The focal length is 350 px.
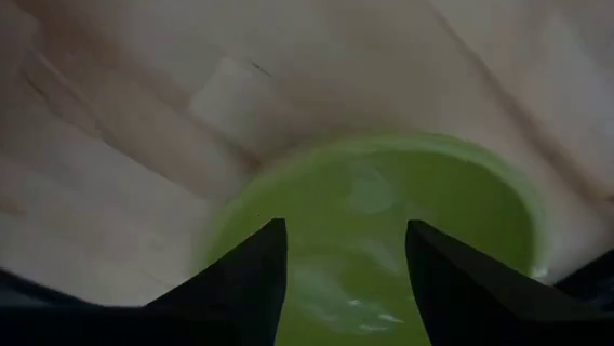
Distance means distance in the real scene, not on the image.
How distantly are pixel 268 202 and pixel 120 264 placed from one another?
0.14m

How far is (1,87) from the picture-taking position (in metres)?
0.19

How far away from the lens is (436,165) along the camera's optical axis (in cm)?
21.6

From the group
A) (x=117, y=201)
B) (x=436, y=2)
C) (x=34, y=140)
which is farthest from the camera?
(x=117, y=201)

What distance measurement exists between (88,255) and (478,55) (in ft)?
0.98

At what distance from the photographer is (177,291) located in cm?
6.3

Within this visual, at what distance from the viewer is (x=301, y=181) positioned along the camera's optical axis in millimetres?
218

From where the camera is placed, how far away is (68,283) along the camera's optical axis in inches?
10.90

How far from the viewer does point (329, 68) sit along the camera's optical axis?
197 mm

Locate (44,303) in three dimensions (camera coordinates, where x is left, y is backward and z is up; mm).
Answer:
(208, -280, -103)

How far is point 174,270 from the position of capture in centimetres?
27.6

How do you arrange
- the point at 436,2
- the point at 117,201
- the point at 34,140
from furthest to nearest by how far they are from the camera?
the point at 117,201
the point at 34,140
the point at 436,2

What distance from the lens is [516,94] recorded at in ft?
0.70

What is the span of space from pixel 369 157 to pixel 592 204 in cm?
19.9

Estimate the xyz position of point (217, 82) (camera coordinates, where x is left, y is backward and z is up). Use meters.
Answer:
(0.050, -0.197, 0.051)

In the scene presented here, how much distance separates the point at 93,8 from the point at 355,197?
0.576ft

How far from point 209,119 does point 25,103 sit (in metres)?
0.10

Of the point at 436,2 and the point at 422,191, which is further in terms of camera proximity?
the point at 422,191

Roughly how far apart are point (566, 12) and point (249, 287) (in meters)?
0.22

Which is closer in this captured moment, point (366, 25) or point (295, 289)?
point (366, 25)

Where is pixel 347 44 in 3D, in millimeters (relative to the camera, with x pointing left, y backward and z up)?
(-22, -190, 70)

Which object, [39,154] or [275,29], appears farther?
[39,154]

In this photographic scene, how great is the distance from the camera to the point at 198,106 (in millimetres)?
204
